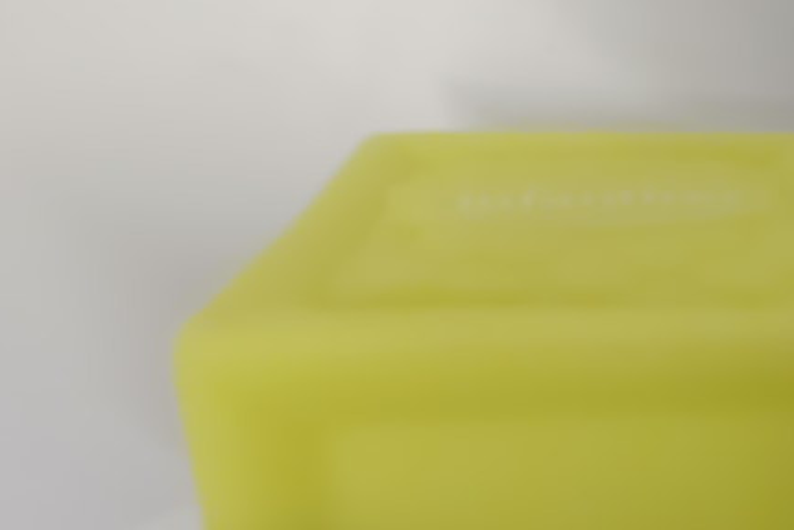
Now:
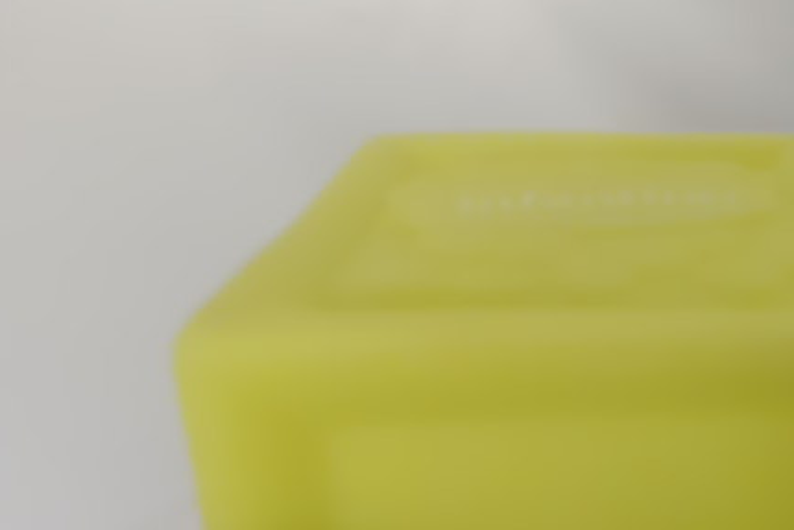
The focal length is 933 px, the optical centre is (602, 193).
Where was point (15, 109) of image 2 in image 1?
out of view
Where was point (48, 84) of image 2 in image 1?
out of view
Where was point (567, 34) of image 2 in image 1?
[551, 88]
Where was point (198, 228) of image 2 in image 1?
[17, 366]
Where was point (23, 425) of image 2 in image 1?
out of view
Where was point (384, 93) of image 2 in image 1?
[281, 175]
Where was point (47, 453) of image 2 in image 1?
out of view
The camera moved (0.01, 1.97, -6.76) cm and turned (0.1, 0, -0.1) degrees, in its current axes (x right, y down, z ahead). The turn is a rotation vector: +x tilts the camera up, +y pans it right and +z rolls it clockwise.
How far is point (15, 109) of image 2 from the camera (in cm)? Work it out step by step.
In image 1: out of view, so can't triangulate
Depth by eye: about 21.1 cm
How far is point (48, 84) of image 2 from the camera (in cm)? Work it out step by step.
In image 1: out of view, so can't triangulate
Depth by eye: about 20.9 cm
